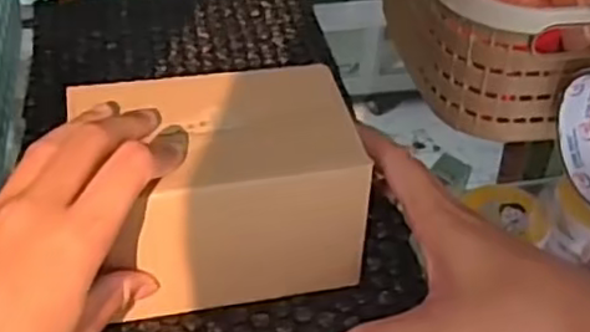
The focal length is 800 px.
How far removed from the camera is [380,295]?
39.8 cm

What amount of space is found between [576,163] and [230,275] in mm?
222

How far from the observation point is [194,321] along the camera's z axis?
388mm

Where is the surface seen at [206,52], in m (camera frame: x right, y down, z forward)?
(-0.061, -0.077, 0.548)

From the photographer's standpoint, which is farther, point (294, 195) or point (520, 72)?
point (520, 72)

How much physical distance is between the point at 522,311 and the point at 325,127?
12.1 cm

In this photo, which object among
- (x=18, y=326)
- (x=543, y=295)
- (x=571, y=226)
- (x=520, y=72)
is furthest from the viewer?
(x=571, y=226)

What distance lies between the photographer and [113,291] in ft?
1.119

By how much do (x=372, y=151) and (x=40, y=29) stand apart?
29.2cm

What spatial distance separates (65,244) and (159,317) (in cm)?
10.6

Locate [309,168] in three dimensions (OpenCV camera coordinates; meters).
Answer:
(0.006, 0.001, 0.356)

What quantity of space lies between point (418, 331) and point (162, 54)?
0.283 meters

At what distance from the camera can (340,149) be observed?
36.2 centimetres

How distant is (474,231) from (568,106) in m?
0.143

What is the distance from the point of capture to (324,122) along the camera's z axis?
0.375m

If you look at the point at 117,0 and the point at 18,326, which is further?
the point at 117,0

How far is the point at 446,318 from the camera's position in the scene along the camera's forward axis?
35.4cm

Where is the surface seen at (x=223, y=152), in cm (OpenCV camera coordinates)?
(-3.1, -0.6, 35.3)

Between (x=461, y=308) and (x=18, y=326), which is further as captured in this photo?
(x=461, y=308)

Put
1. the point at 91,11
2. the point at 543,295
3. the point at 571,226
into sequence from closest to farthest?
1. the point at 543,295
2. the point at 91,11
3. the point at 571,226

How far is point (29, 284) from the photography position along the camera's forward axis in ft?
0.932

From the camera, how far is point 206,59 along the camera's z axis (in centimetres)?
54.5

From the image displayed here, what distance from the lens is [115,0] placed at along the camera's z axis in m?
0.594
